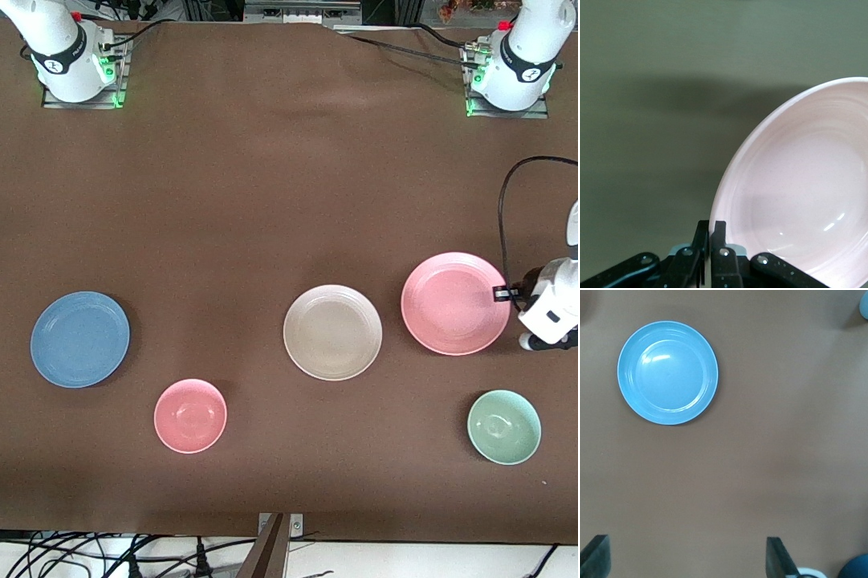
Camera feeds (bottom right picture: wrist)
The physical width of the blue plate at x=668, y=372 comes out to 20.2 centimetres.
